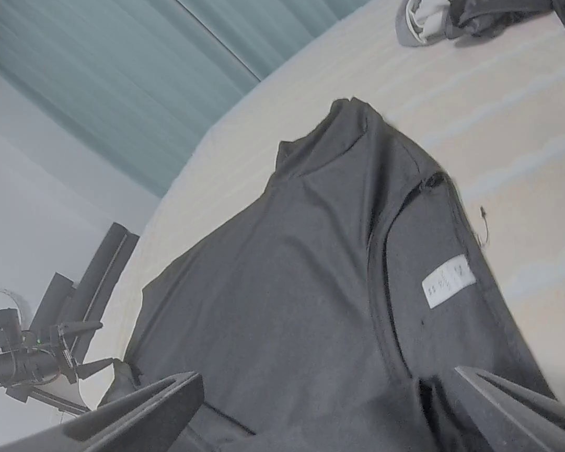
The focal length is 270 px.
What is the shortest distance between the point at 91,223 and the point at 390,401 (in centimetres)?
270.0

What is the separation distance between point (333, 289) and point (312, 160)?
191mm

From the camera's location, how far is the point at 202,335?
1.022ft

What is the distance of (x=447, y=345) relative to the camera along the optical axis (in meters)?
0.12

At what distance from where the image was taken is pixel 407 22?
329 mm

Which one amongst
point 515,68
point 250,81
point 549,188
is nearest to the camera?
point 549,188

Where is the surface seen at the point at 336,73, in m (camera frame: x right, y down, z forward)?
(0.108, -0.326, 0.528)

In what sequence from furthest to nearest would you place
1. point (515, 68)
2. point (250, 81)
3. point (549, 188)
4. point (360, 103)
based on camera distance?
point (250, 81), point (360, 103), point (515, 68), point (549, 188)

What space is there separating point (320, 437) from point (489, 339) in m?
0.12

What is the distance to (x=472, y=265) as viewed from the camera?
13.4cm

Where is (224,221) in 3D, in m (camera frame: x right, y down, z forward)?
(-0.102, -0.009, 0.476)

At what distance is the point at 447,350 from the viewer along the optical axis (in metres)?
0.12

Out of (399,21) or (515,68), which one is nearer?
(515,68)

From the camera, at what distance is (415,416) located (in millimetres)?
109

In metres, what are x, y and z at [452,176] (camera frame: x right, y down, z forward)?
(0.130, -0.040, 0.183)

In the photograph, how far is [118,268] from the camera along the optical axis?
2.18 m

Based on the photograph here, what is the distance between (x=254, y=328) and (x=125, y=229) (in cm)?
249.1

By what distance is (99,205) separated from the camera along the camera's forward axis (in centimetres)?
222.6

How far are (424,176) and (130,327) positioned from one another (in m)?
0.65

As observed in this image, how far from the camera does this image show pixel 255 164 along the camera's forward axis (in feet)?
1.74

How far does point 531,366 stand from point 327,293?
0.486ft

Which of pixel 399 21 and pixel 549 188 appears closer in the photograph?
pixel 549 188

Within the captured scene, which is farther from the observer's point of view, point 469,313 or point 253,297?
point 253,297
